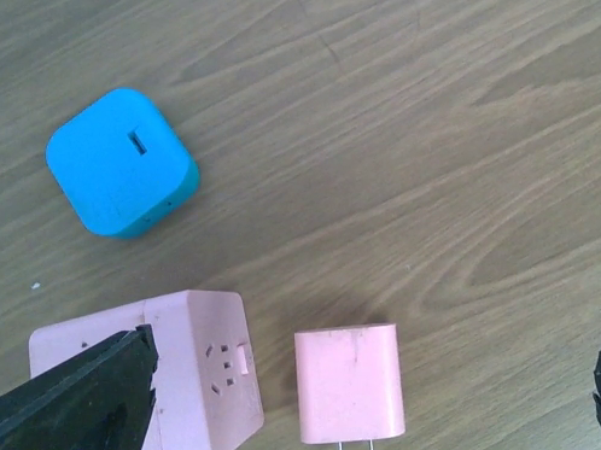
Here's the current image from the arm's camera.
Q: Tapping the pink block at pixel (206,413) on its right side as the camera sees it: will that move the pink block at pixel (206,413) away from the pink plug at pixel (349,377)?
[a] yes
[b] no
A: [a] yes
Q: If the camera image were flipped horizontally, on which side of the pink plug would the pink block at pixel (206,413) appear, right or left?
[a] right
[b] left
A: [a] right
